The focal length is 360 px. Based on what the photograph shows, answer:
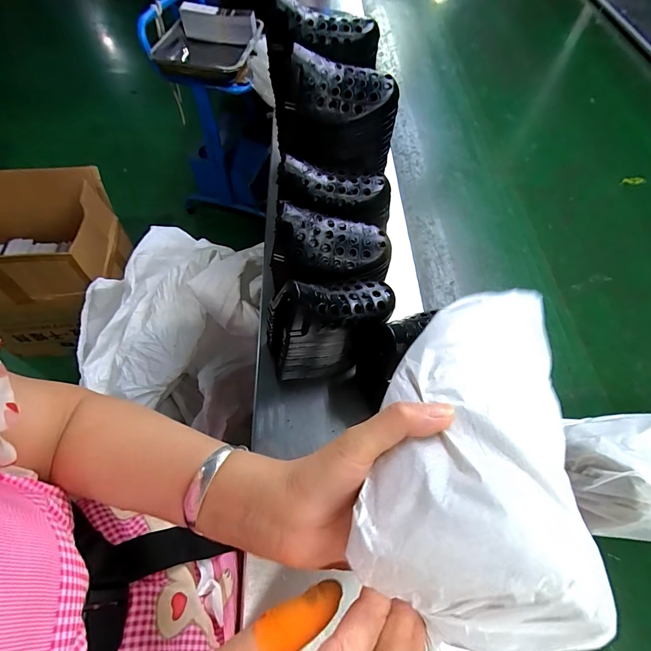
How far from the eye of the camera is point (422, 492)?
0.178 metres

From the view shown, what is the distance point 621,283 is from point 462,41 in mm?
857

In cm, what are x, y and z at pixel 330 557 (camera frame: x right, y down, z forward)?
(0.3, 13.2, 20.7)

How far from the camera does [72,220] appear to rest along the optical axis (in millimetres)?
1109

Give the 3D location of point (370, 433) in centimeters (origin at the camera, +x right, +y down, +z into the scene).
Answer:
(2.5, 6.0, 20.2)

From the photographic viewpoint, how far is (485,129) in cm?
82.4

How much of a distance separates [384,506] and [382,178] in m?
0.405

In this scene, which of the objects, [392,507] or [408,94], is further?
[408,94]

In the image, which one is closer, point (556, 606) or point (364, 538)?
point (556, 606)

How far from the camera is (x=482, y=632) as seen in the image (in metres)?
0.153

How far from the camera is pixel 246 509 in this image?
0.695 ft

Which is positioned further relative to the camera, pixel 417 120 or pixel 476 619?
pixel 417 120

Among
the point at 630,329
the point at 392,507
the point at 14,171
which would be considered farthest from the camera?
the point at 14,171

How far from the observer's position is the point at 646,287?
23.76 inches

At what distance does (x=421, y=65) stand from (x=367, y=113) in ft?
2.121

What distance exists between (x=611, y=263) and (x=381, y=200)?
1.501ft

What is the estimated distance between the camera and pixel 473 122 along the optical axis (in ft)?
2.705

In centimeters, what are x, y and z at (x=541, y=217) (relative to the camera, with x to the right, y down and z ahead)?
(40.3, -20.2, 67.9)

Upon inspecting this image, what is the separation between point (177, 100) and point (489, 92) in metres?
1.013

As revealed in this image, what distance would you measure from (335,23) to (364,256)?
293mm

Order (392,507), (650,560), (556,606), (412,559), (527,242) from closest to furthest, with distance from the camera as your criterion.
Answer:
(556,606)
(412,559)
(392,507)
(650,560)
(527,242)

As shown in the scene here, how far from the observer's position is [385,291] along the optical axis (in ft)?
1.372

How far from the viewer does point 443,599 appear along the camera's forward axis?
0.151m
